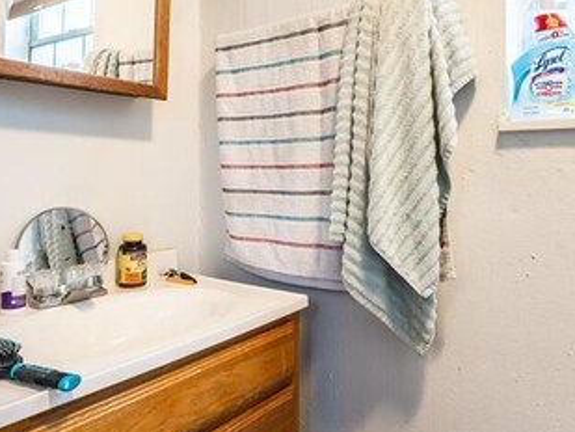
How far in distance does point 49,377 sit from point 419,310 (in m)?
0.60

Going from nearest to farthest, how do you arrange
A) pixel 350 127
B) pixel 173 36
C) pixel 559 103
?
pixel 559 103 → pixel 350 127 → pixel 173 36

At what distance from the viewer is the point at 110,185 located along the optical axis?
1.21 meters

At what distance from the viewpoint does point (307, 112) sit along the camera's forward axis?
3.40 feet

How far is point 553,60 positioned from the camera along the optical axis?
2.54ft

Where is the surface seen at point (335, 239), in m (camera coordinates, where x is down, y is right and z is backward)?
(0.04, 0.10, -0.94)

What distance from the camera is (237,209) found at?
1203mm

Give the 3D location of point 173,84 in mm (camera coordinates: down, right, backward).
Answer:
(-362, -298, -1316)

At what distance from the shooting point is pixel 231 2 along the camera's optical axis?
4.16 ft

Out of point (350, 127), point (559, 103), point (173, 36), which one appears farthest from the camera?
point (173, 36)

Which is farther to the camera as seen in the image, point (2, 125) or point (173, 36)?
point (173, 36)

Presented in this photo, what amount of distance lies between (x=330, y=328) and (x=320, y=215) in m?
0.30

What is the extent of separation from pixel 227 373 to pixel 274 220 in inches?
14.0

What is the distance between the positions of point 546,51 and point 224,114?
29.7 inches

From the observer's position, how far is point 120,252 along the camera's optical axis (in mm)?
1177

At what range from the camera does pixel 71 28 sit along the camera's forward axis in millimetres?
1038

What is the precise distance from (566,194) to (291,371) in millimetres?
658

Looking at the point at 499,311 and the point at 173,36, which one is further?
the point at 173,36

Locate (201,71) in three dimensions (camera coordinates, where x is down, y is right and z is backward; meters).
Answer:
(-0.42, -0.23, -1.37)

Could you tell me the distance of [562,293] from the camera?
80 cm

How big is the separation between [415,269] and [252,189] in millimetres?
475

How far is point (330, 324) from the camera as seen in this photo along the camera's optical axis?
45.6 inches

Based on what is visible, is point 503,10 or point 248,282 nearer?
point 503,10
